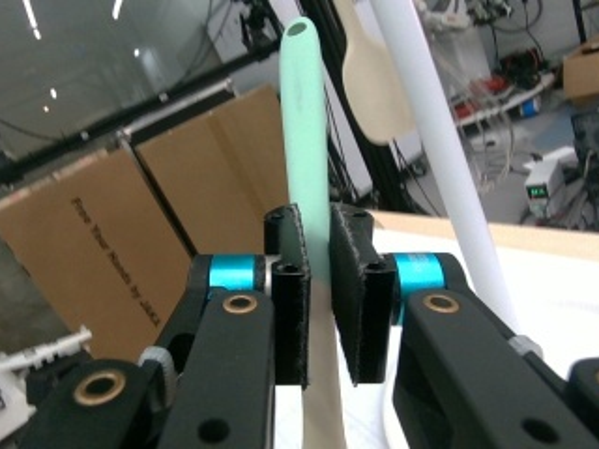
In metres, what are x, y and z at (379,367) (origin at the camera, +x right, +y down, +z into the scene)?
(0.015, 0.028, 0.080)

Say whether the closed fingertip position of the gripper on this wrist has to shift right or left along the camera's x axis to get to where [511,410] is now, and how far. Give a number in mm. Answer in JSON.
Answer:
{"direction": "right", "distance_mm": 22}

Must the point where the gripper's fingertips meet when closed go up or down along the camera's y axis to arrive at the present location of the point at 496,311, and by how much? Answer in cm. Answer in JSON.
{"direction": "down", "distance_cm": 4.9}

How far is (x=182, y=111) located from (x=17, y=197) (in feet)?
2.932

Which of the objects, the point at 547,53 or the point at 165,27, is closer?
the point at 165,27

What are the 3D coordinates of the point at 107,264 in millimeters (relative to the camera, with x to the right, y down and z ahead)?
(-909, 191, 1868)

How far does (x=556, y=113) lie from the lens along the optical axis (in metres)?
2.568

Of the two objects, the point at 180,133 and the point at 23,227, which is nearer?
the point at 23,227

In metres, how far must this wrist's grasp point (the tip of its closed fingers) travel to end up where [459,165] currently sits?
0.151

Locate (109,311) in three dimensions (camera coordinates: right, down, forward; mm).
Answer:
(-915, 419, 1897)

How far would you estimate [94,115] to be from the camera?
268.2 centimetres

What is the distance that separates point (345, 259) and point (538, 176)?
1821 mm

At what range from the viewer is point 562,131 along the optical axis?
7.506ft

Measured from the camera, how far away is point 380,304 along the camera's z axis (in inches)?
3.01

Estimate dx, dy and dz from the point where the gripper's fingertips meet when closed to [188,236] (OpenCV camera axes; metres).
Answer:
(-0.571, 0.056, 1.931)

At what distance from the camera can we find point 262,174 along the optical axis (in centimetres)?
216.2

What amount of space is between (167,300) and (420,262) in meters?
2.108

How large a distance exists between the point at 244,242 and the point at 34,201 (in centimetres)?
99.7

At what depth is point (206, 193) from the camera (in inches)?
80.13

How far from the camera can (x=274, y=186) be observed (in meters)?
2.201

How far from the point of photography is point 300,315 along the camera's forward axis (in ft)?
0.251

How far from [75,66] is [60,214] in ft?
4.549

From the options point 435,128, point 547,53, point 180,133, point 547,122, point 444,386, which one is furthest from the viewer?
point 547,53

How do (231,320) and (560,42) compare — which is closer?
(231,320)

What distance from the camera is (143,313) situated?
6.495ft

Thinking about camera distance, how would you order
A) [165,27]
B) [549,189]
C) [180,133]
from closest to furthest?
[549,189] < [180,133] < [165,27]

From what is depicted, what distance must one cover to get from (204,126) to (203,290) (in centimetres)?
203.5
